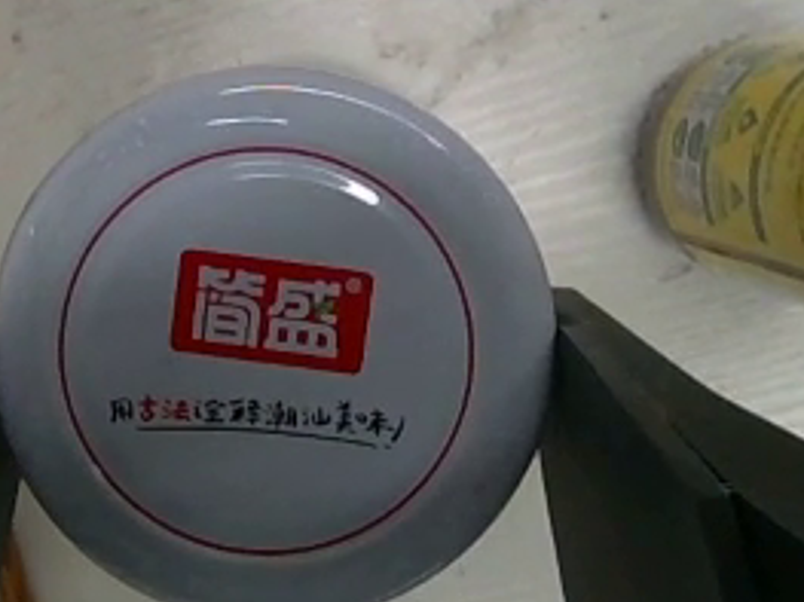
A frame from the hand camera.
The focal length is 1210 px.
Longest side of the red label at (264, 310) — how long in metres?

0.020

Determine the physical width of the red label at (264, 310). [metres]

0.011

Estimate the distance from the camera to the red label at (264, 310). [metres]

0.124

